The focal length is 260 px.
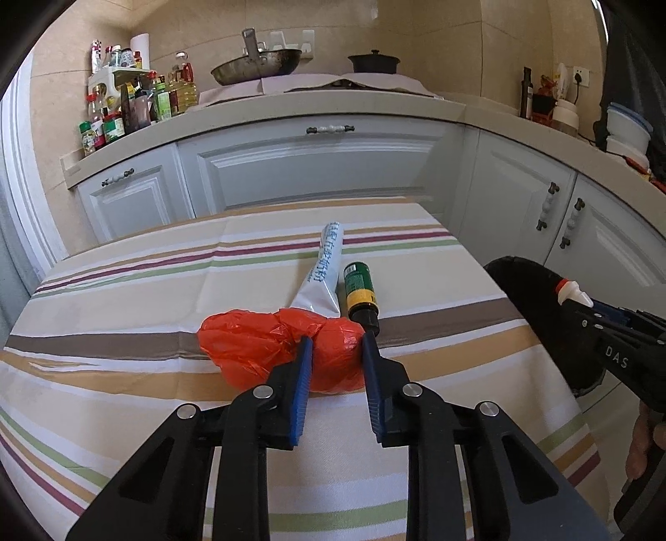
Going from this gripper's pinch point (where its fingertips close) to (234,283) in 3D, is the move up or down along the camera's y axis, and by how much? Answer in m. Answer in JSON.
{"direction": "up", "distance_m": 0.031}

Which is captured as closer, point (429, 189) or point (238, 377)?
point (238, 377)

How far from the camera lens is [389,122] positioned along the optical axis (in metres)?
0.568

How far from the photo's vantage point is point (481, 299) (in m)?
0.212

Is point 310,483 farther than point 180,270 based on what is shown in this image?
No

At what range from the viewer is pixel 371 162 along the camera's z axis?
2.100 ft

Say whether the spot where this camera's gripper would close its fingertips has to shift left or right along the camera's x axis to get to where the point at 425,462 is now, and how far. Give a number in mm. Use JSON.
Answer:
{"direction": "right", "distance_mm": 21}

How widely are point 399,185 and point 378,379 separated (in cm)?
71.7

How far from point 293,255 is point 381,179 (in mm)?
515

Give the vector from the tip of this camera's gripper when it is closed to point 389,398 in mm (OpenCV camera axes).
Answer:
(17, 4, -56)

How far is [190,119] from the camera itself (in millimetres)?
442

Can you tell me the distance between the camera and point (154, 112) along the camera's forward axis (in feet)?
1.817

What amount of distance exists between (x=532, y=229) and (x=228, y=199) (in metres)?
0.782

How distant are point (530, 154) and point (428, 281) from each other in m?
0.498

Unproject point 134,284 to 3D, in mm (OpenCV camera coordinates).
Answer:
(-244, 6, 238)

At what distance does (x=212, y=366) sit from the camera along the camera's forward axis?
0.166 metres

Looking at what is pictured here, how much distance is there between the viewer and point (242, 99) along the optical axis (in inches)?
17.72

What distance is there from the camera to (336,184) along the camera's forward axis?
66.6cm

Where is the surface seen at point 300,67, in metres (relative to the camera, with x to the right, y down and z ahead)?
(-0.156, -0.918, 0.813)

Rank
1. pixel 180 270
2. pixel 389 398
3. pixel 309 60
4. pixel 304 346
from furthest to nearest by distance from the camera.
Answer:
pixel 309 60
pixel 180 270
pixel 304 346
pixel 389 398

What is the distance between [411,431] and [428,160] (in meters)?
0.761

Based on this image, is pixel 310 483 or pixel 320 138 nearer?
pixel 310 483

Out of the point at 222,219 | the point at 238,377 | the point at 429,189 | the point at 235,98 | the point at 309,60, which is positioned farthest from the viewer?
the point at 309,60

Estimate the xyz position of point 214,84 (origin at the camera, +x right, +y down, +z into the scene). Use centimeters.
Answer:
(-45.1, -71.9, 65.5)

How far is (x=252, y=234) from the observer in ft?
1.018

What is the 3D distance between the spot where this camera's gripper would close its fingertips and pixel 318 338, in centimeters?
1.7

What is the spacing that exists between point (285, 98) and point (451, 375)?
61.0 centimetres
